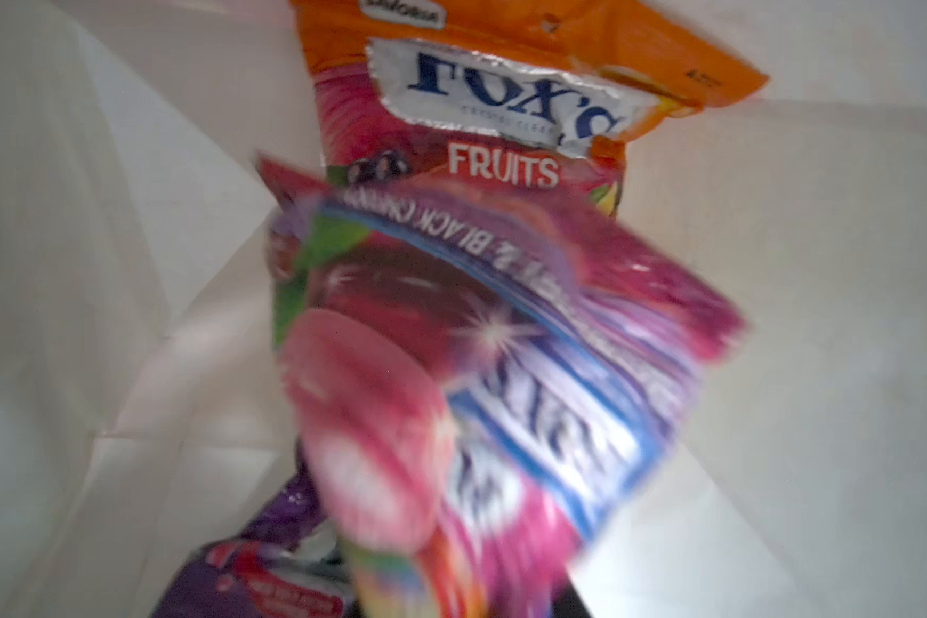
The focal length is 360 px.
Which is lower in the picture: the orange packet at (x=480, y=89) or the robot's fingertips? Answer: the robot's fingertips
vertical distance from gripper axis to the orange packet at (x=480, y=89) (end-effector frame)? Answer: 10.0 centimeters up
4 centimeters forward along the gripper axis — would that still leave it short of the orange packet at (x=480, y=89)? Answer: yes
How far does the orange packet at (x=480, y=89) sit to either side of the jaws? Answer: 0.7 centimeters to the right
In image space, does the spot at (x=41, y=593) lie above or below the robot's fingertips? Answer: below
